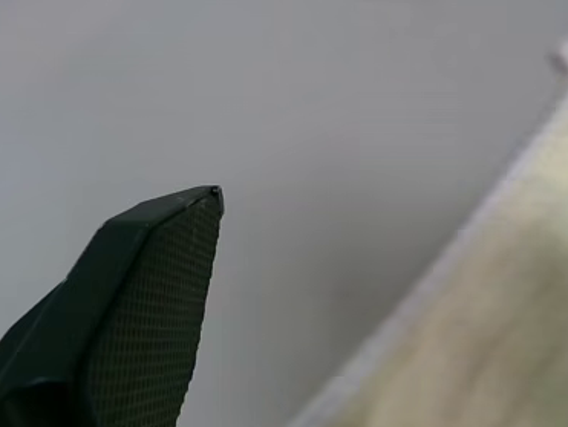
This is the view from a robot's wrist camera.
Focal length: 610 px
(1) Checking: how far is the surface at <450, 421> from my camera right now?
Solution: ~16.0 cm
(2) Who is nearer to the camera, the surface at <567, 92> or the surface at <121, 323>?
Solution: the surface at <121, 323>
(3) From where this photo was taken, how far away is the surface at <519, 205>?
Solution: ~18.2 cm
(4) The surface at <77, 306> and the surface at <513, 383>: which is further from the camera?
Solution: the surface at <513, 383>
